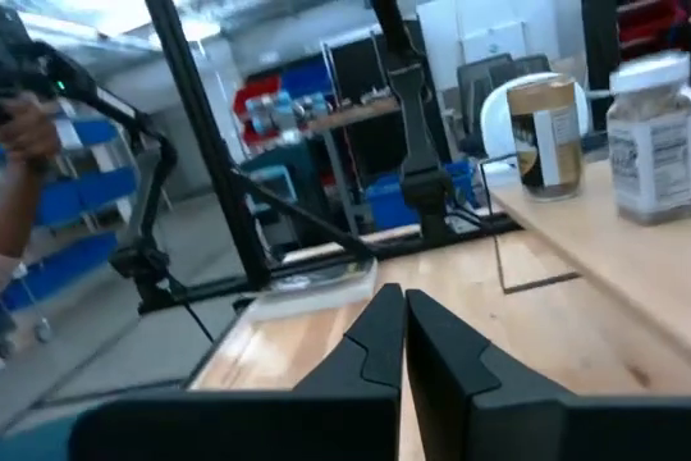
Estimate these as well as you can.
How far past the fingertips, in the pointing direction, is the white-lidded jar at (654, 113)?
[A] 8.5cm [B] 84.1cm [C] 18.2cm [D] 39.2cm
Answer: [C] 18.2cm
How far past the fingertips, in the pointing direction, is the white lid at (660, 69)?
[A] 18.3cm [B] 11.3cm [C] 6.9cm [D] 29.8cm
Answer: [A] 18.3cm
How far past the fingertips, in the pointing direction, is the tan-lidded jar at (540, 100)?
[A] 17.8cm [B] 29.3cm [C] 79.1cm [D] 48.1cm
Answer: [B] 29.3cm
